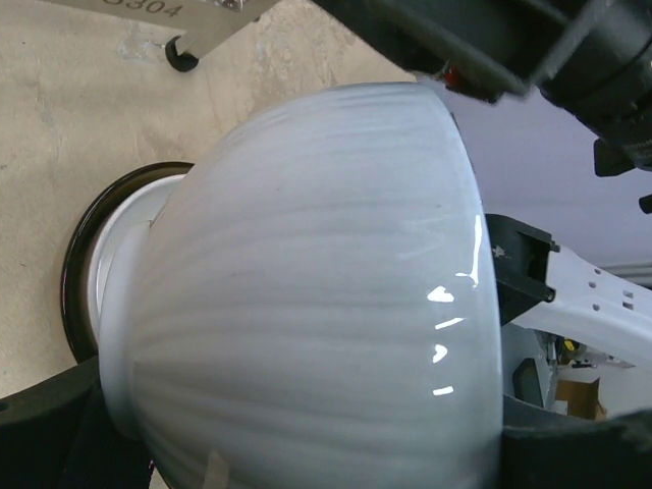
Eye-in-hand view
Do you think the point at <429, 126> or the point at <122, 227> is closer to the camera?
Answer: the point at <429, 126>
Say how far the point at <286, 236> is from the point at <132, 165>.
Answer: 23.8 cm
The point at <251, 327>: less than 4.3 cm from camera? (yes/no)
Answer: no
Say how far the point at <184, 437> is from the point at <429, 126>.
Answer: 6.4 cm
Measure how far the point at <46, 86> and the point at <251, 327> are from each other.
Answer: 24.4 cm
